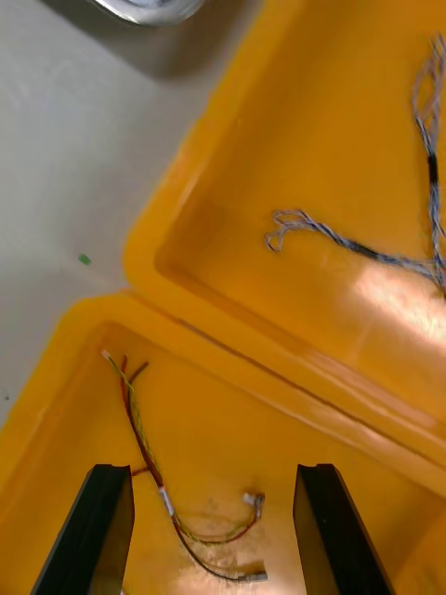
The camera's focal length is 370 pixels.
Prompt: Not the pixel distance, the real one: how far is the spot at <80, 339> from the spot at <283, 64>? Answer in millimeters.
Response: Roughly 218 mm.

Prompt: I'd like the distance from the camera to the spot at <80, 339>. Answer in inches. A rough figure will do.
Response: It's roughly 7 in from the lens.

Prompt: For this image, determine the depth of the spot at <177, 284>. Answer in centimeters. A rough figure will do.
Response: The depth is 19 cm.

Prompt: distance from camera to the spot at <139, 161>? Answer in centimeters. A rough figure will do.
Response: Somewhere near 24 cm.

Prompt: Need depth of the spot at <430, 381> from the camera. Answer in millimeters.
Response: Somewhere near 280 mm.

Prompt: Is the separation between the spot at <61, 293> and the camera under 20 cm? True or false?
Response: False

